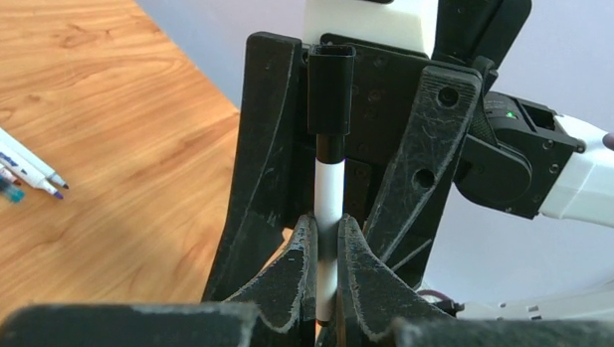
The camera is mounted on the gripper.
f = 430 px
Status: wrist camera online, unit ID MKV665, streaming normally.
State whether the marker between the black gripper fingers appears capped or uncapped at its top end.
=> It appears capped, with a black cap on its top end.
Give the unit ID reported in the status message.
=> MKV665
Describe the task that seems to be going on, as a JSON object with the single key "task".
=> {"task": "two robot grippers handling a black-and-white marker, possibly passing it over or working on its cap"}
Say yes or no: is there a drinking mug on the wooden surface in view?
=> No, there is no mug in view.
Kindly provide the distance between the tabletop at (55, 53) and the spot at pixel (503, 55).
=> 17.4 inches
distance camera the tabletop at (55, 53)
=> 18.3 inches
